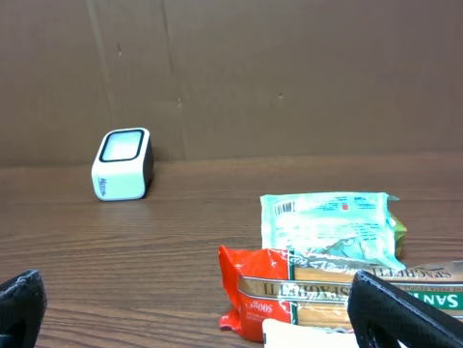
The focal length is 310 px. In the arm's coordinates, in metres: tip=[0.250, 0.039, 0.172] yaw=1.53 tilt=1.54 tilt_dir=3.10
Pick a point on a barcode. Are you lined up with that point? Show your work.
Barcode: at (287, 207)
Going straight down, the gripper lands: below the image
Offset right in the image: about 0.082 m
Offset up in the image: about 0.208 m
Image right, in the arm's axes = (cos(yaw), sin(yaw)) = (cos(1.53), sin(1.53)) = (0.041, 0.999)
Image up, in the arm's axes = (-sin(yaw), cos(yaw)) = (-0.999, 0.041)
Move = offset right * image right + offset up * image up = 0.082 * (0.041, 0.999) + 0.208 * (-0.999, 0.041) = (-0.204, 0.090) m
New position = tip + move = (0.250, 0.039) + (-0.204, 0.090) = (0.046, 0.129) m
Distance to move = sqrt((-0.204)^2 + 0.090^2) = 0.223 m
Lined up (within 0.02 m)? 0.223 >= 0.02, so no
